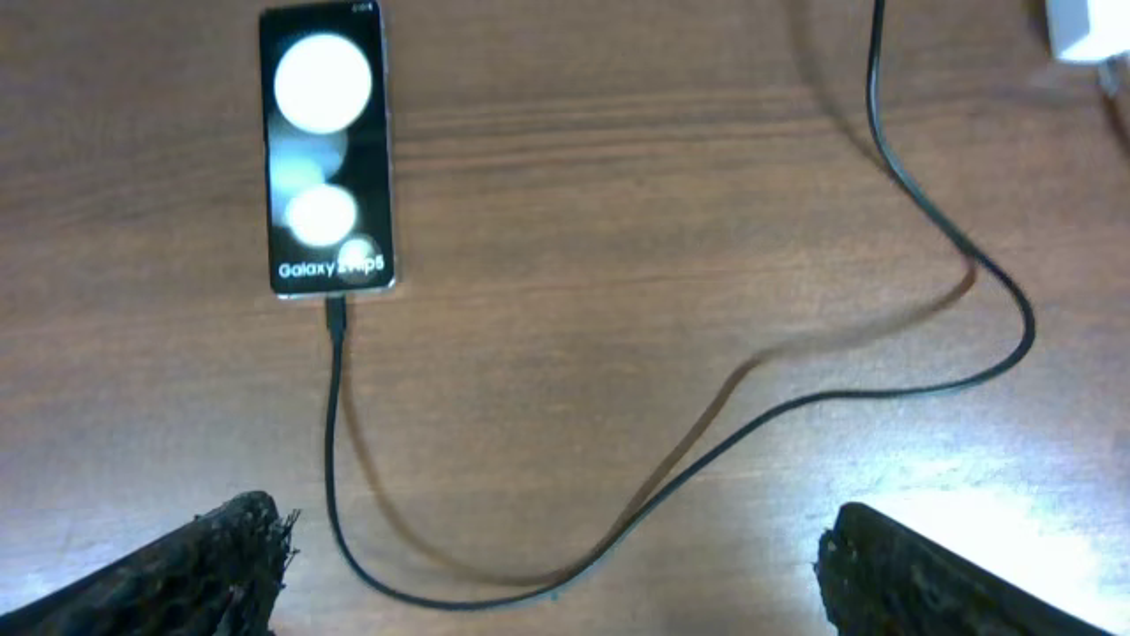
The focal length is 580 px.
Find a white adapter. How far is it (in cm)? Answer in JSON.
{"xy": [1084, 46], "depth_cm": 29.3}
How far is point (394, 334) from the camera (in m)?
0.316
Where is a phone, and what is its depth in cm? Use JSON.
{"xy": [331, 255], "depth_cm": 31.8}
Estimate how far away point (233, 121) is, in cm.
33.1
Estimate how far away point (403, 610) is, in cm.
30.6
